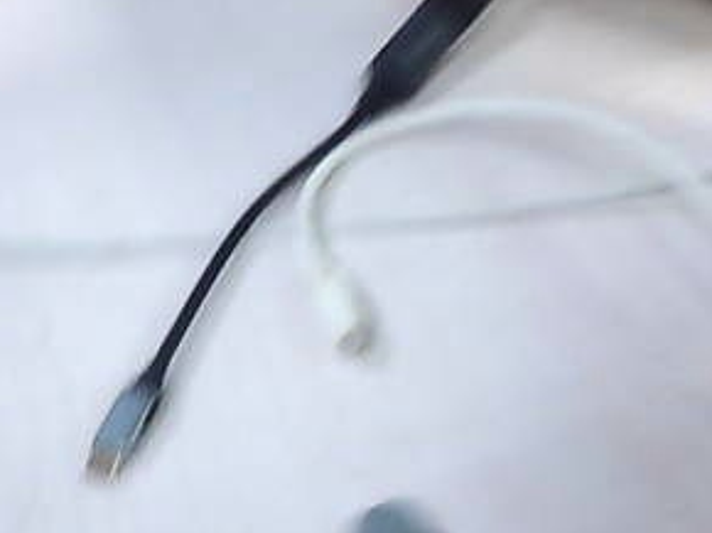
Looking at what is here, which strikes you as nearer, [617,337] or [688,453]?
[688,453]

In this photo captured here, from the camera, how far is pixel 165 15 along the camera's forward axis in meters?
0.458

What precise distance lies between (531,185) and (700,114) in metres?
0.078

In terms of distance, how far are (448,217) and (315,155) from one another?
0.053 meters

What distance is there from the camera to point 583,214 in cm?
37.9

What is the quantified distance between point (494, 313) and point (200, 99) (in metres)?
0.146

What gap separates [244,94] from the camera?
42.2 centimetres

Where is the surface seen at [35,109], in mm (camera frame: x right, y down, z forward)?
(-118, -58, 414)

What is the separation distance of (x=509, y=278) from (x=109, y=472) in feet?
0.457

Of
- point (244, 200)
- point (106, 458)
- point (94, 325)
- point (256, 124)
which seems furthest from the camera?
point (256, 124)

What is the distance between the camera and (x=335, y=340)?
336mm

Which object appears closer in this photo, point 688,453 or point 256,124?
point 688,453

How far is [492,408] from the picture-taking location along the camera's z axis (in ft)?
1.051

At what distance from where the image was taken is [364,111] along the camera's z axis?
1.338 feet

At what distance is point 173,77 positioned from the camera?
42.9 centimetres

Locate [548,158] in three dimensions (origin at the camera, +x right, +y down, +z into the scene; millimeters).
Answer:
(69, -38, 400)

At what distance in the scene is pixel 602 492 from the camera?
0.302 m

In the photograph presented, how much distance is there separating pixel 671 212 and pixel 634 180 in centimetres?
1.9

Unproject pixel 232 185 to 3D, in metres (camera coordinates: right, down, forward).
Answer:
(-0.043, -0.028, 0.386)

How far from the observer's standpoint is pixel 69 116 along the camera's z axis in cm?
41.1

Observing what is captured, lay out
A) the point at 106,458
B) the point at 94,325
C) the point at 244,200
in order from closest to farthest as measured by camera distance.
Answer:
the point at 106,458 < the point at 94,325 < the point at 244,200

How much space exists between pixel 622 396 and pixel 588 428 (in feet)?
0.054
